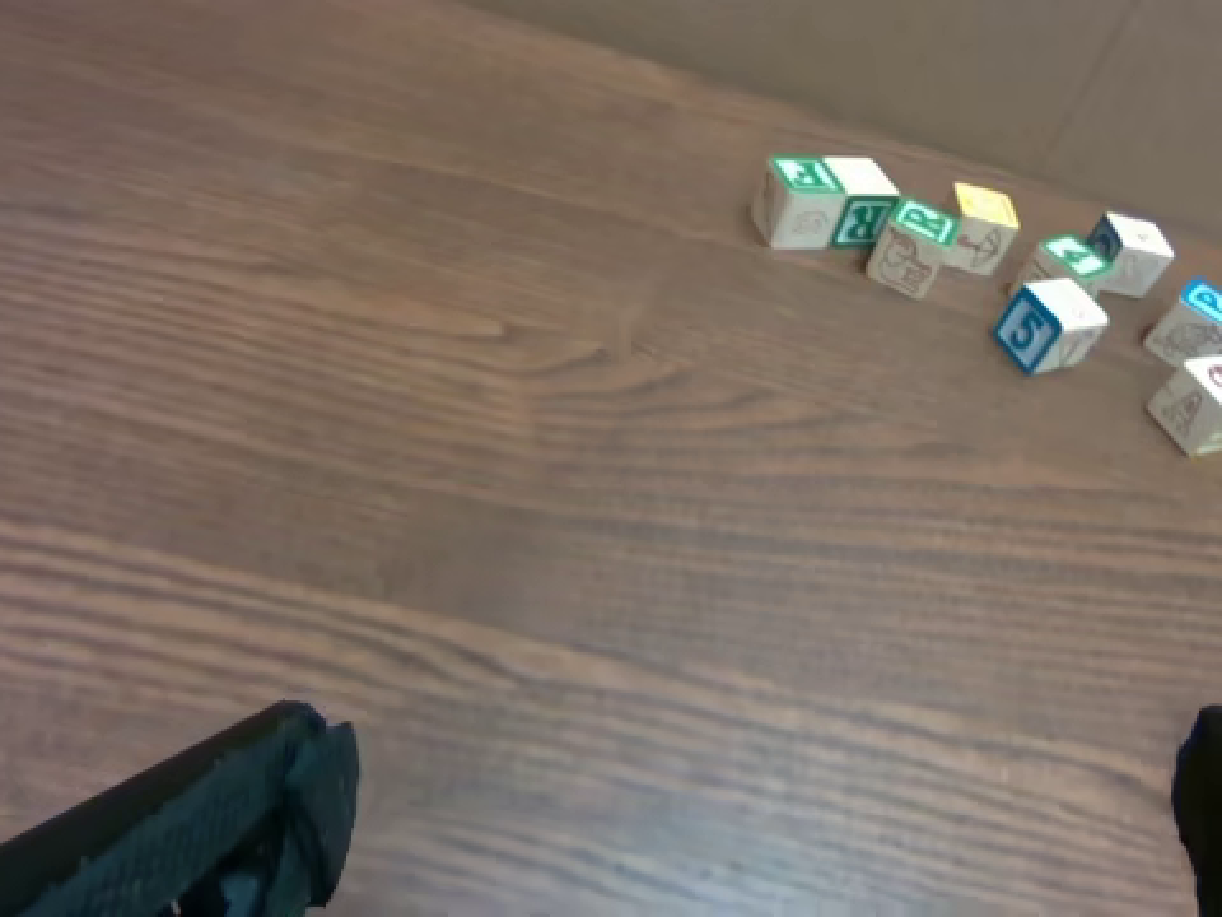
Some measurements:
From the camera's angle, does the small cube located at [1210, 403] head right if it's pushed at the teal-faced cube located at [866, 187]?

No.

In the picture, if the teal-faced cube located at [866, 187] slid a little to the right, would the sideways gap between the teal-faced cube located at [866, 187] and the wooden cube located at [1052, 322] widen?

No.

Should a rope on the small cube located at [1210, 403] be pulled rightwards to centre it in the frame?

No.

